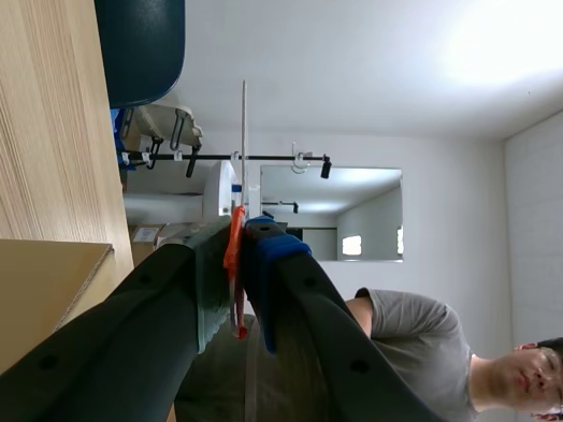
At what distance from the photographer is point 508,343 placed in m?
2.387

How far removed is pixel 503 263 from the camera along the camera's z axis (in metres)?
2.431

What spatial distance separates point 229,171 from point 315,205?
80.8 centimetres

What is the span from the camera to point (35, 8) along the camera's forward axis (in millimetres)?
338

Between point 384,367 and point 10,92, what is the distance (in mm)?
343

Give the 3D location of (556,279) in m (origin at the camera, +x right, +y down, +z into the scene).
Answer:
(1.368, 0.343, 2.071)

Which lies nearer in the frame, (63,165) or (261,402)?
(63,165)

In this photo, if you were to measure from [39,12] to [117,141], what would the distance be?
1.623 m

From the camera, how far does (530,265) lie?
225.6cm

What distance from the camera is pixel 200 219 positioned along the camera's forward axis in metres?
2.365

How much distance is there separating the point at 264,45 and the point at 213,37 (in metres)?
0.193

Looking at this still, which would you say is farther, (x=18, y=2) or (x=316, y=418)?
(x=18, y=2)

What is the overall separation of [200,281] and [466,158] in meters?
2.656

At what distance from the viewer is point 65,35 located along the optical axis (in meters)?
0.386

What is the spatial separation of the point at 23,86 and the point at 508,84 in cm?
196.8

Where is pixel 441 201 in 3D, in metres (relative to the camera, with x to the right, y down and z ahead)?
(0.936, -0.056, 2.469)

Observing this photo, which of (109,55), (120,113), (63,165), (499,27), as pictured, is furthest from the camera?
(120,113)

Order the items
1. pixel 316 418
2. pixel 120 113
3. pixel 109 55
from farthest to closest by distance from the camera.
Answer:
1. pixel 120 113
2. pixel 109 55
3. pixel 316 418

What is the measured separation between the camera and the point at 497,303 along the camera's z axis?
94.80 inches

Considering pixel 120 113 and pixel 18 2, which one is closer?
pixel 18 2

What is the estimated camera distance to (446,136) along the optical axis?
248.7 cm

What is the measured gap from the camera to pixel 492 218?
245.8cm

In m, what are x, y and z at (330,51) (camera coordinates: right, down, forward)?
(0.187, -0.613, 1.618)
